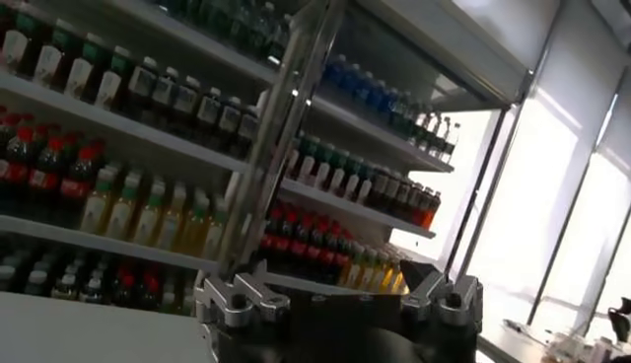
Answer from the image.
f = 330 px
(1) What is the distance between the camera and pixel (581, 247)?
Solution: 3203 millimetres
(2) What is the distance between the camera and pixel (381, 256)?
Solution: 1437 millimetres
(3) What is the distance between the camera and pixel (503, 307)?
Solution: 2775 millimetres
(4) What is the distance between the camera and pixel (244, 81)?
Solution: 1270 millimetres
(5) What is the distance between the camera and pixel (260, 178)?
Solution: 1054 millimetres
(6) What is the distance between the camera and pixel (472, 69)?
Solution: 1457 millimetres
